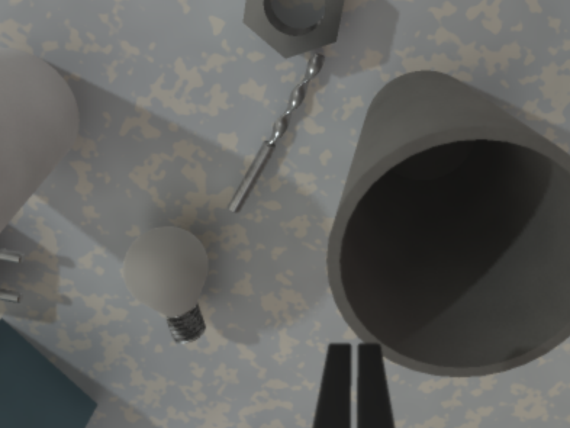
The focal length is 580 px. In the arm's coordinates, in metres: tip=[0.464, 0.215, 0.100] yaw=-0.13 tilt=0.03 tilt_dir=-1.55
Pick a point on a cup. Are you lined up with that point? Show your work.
Cup: at (464, 234)
Where the gripper would land: (354, 230)
Error right in the image ~ 0.037 m
Error up in the image ~ -0.015 m
Image right, in the arm's axes = (cos(yaw), sin(yaw)) = (cos(-0.13), sin(-0.13)) = (0.992, -0.130)
Image up, in the arm's axes = (-sin(yaw), cos(yaw)) = (0.130, 0.992)
Move = error right * image right + error up * image up = 0.037 * (0.992, -0.130) + (-0.015) * (0.130, 0.992) = (0.035, -0.020) m
Target = tip + move = (0.464, 0.215) + (0.035, -0.020) = (0.499, 0.195) m
Distance to move = sqrt(0.035**2 + (-0.020)**2) = 0.040 m
Lined up (within 0.02 m)? 0.040 >= 0.02, so no
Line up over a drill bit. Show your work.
Drill bit: at (276, 134)
Where the gripper would land: (354, 230)
Error right in the image ~ -0.030 m
Error up in the image ~ 0.005 m
Image right, in the arm's axes = (cos(yaw), sin(yaw)) = (cos(-0.13), sin(-0.13)) = (0.992, -0.130)
Image up, in the arm's axes = (-sin(yaw), cos(yaw)) = (0.130, 0.992)
Move = error right * image right + error up * image up = -0.030 * (0.992, -0.130) + 0.005 * (0.130, 0.992) = (-0.029, 0.009) m
Target = tip + move = (0.464, 0.215) + (-0.029, 0.009) = (0.435, 0.224) m
Distance to move = sqrt((-0.029)**2 + 0.009**2) = 0.030 m
Lined up to begin with (within 0.02 m)? 0.030 >= 0.02, so no
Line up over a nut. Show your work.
Nut: at (271, 23)
Where the gripper would land: (354, 230)
Error right in the image ~ -0.028 m
Error up in the image ~ 0.048 m
Image right, in the arm's axes = (cos(yaw), sin(yaw)) = (cos(-0.13), sin(-0.13)) = (0.992, -0.130)
Image up, in the arm's axes = (-sin(yaw), cos(yaw)) = (0.130, 0.992)
Move = error right * image right + error up * image up = -0.028 * (0.992, -0.130) + 0.048 * (0.130, 0.992) = (-0.022, 0.051) m
Target = tip + move = (0.464, 0.215) + (-0.022, 0.051) = (0.442, 0.266) m
Distance to move = sqrt((-0.022)**2 + 0.051**2) = 0.056 m
Lined up to begin with (within 0.02 m)? 0.056 >= 0.02, so no
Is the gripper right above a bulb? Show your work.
Bulb: at (168, 277)
Where the gripper would land: (354, 230)
Error right in the image ~ -0.068 m
Error up in the image ~ -0.043 m
Image right, in the arm's axes = (cos(yaw), sin(yaw)) = (cos(-0.13), sin(-0.13)) = (0.992, -0.130)
Image up, in the arm's axes = (-sin(yaw), cos(yaw)) = (0.130, 0.992)
Move = error right * image right + error up * image up = -0.068 * (0.992, -0.130) + (-0.043) * (0.130, 0.992) = (-0.073, -0.034) m
Target = tip + move = (0.464, 0.215) + (-0.073, -0.034) = (0.391, 0.181) m
Distance to move = sqrt((-0.073)**2 + (-0.034)**2) = 0.081 m
Lined up (within 0.02 m)? 0.081 >= 0.02, so no
